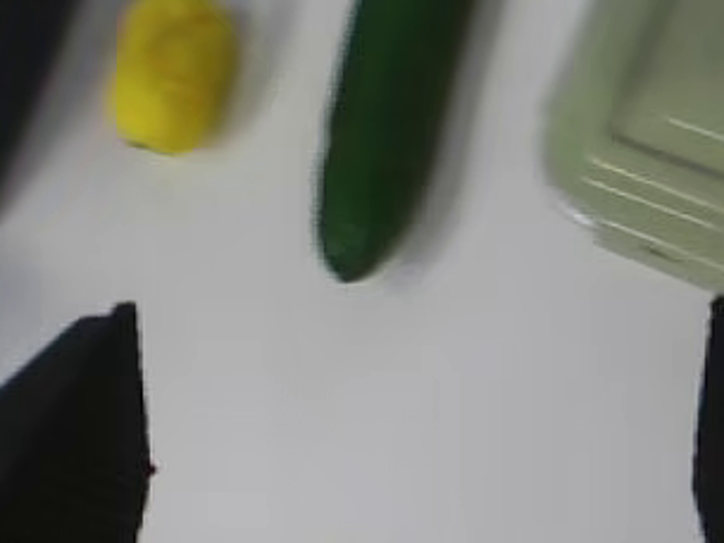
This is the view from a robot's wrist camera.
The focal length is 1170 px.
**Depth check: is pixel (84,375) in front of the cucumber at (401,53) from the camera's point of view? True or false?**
True

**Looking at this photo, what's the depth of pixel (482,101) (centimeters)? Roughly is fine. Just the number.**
44

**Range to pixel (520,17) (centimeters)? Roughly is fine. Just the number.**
44

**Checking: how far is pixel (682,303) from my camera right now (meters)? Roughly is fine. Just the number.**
0.39

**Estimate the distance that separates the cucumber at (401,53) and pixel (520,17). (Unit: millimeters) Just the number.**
59

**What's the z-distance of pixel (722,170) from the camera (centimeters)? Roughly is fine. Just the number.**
34

